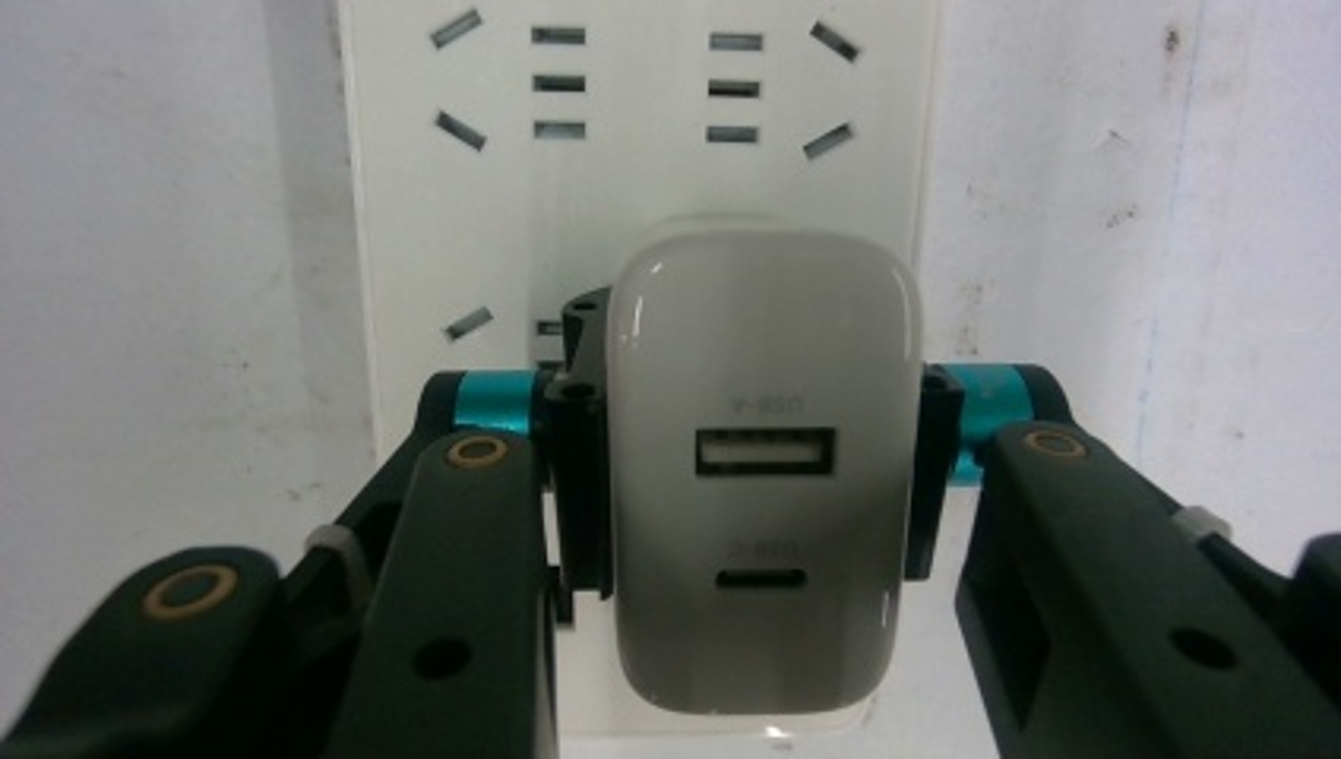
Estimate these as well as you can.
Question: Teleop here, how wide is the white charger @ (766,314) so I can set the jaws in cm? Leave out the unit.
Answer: 3.6

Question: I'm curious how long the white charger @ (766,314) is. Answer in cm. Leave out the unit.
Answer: 6.0

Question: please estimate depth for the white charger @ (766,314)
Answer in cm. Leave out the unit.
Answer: 7.7

